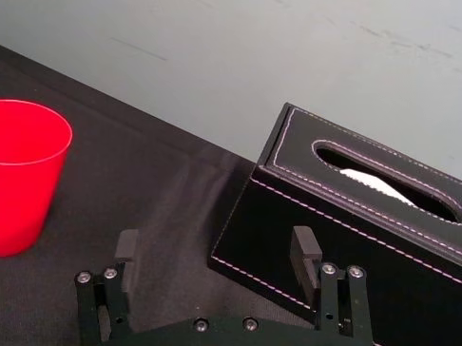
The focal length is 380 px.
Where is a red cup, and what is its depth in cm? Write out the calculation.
Location: (9, 144)
Opposite edges: (2, 99), (30, 245)
Span in the image = sqrt((30 - 2)**2 + (245 - 99)**2) = 149 px
Actual span ~ 9.2 cm
Depth = focal length * actual span / span in the image = 380 * 9.2 / 149 = 23.5 cm
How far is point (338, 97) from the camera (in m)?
0.648
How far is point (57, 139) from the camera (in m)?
0.234
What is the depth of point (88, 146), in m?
0.350
